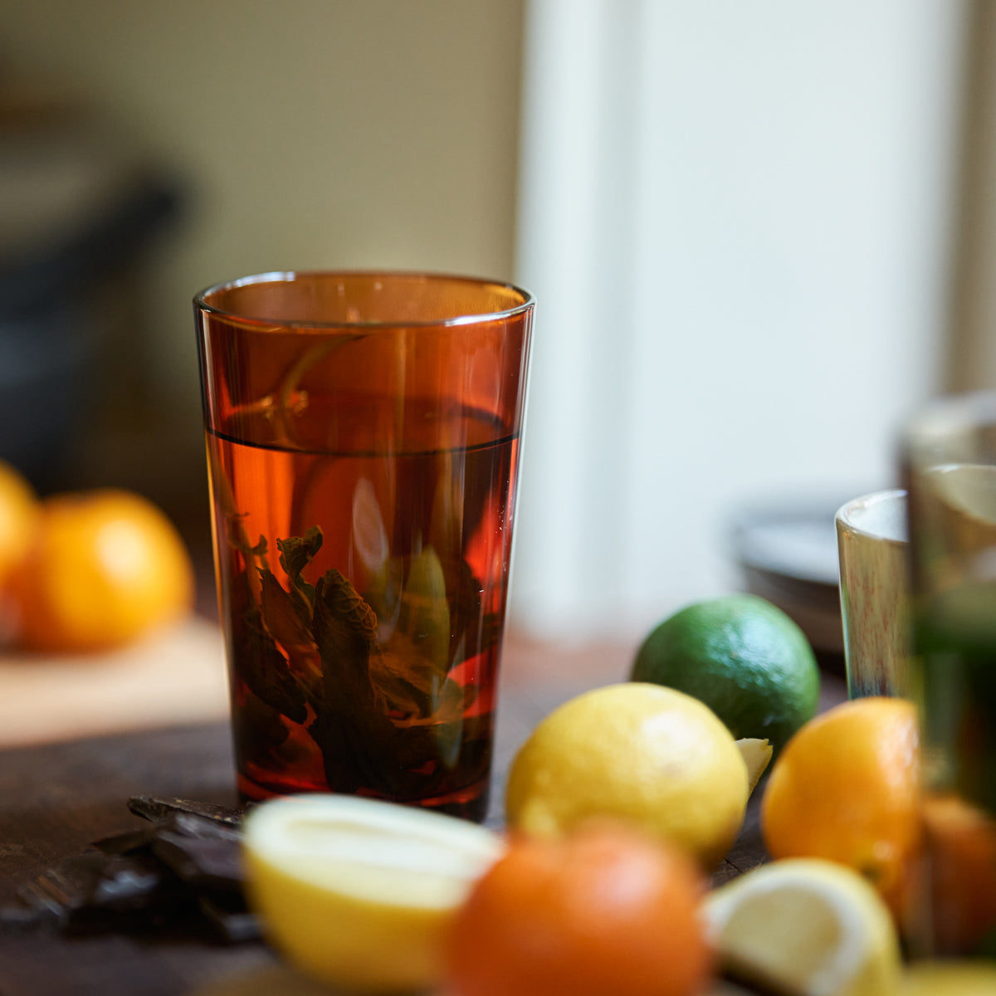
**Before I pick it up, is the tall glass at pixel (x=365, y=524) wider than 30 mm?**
yes

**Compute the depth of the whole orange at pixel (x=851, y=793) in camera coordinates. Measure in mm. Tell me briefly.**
Roughly 427 mm from the viewpoint.

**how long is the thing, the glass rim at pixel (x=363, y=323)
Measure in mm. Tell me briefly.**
91 mm.

